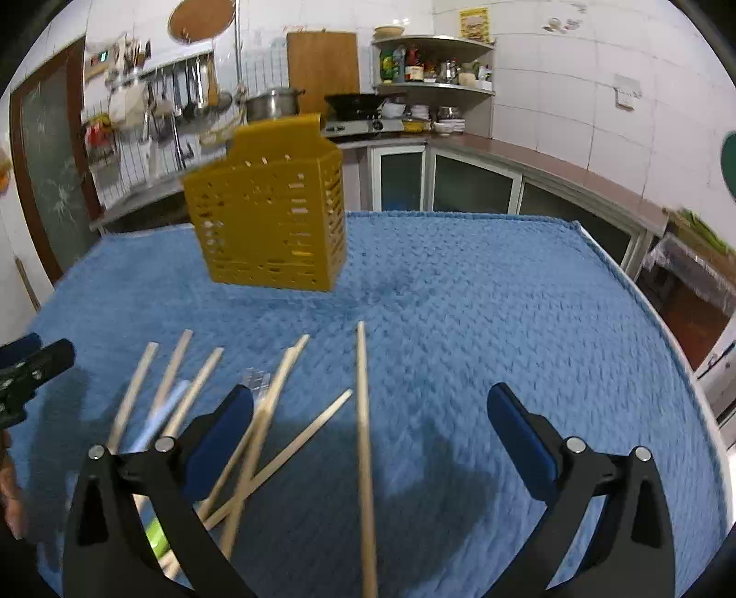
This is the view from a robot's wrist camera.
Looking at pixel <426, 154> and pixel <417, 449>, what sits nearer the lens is pixel <417, 449>.
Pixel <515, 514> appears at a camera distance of 11.2 centimetres.
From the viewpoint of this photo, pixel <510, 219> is 40.6 centimetres away.
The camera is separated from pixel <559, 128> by 100.2 centimetres.
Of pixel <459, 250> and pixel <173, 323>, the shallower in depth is pixel <173, 323>.
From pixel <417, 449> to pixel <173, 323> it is 25.4 centimetres.
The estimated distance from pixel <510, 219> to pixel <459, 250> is 15.7 centimetres.
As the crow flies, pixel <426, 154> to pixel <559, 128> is 76.0 centimetres.
